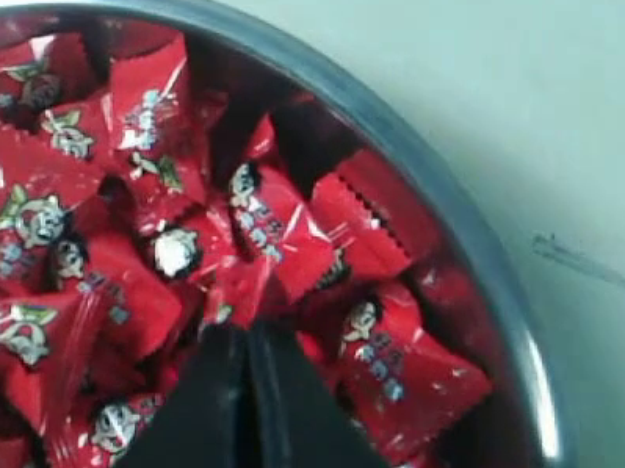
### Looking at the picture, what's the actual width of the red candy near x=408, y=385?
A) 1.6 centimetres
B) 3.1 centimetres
B

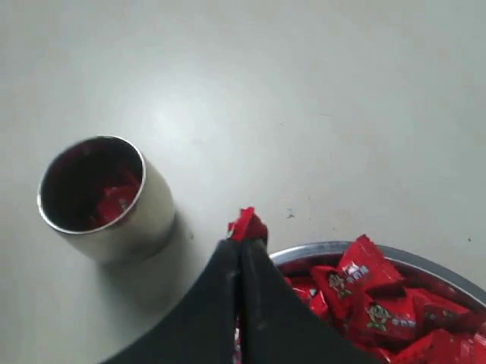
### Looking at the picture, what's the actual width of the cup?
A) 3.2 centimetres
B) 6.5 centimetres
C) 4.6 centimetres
B

